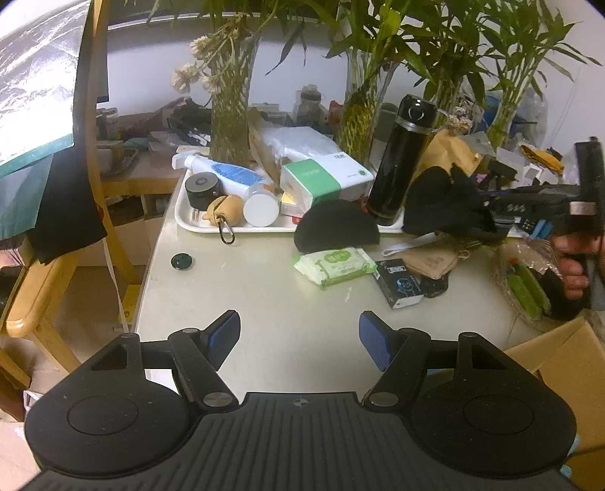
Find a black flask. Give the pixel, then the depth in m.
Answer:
[397, 162], 0.431 m

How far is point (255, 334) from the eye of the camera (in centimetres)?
31.4

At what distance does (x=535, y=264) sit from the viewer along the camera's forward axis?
0.47 m

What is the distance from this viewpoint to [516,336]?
34.6 centimetres

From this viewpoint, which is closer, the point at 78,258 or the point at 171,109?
the point at 78,258

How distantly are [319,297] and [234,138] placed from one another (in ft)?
1.12

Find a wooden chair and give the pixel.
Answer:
[34, 302]

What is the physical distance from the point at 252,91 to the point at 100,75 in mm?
562

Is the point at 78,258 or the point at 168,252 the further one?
the point at 78,258

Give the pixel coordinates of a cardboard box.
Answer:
(560, 363)

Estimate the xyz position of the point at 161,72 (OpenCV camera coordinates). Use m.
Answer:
(-0.500, -0.649, 0.774)

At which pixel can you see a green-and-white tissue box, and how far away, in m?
(325, 181), 0.423 m

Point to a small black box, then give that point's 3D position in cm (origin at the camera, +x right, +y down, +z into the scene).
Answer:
(401, 283), at (13.9, 4.4, 36.7)

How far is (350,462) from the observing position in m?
0.04

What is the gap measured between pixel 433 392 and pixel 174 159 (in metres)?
0.57

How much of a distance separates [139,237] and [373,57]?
31.55 inches

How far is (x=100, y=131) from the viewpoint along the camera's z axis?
720 millimetres

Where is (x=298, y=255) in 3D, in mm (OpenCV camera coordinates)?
(-1, 6, 404)

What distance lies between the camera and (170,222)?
1.407 feet

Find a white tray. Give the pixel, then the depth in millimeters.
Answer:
[189, 221], 425 millimeters

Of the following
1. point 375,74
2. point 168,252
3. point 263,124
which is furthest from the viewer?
point 263,124

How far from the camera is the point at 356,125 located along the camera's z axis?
507 mm

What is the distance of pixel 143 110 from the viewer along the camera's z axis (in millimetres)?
848
